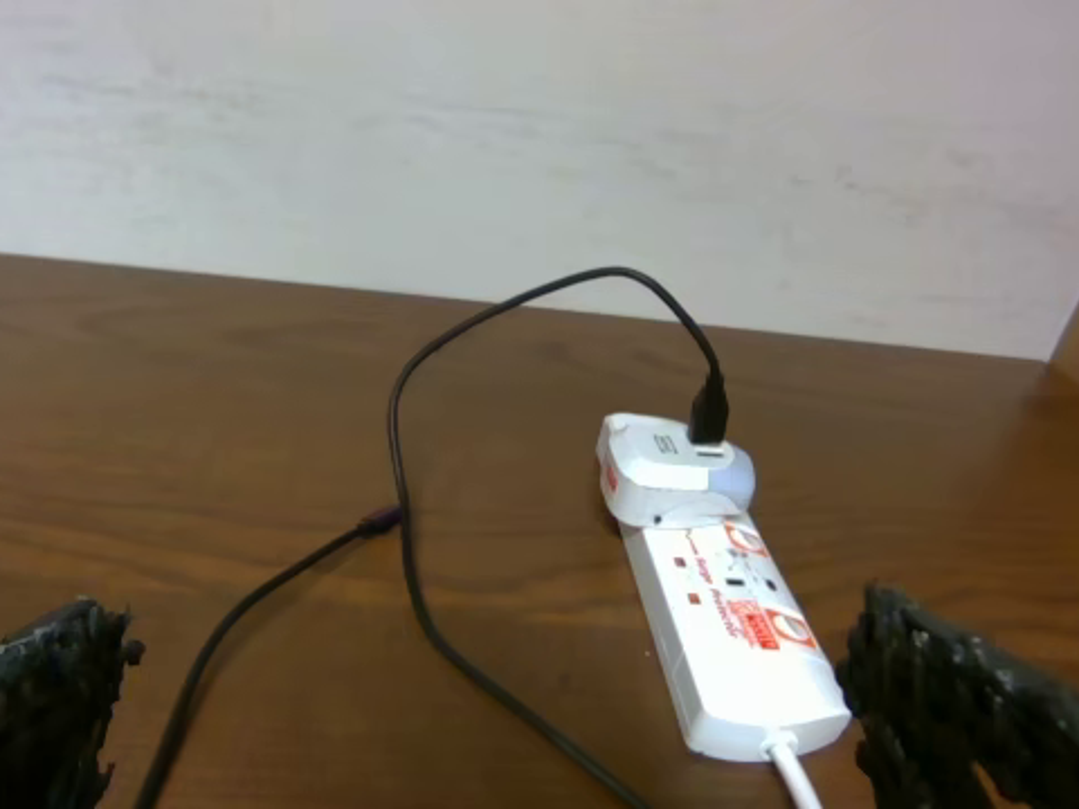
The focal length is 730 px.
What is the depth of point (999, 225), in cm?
60.5
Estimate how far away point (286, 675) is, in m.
0.286
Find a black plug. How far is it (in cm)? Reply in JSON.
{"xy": [711, 403], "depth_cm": 35.4}
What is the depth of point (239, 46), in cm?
52.2
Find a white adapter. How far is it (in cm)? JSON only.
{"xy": [756, 693], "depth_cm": 27.3}
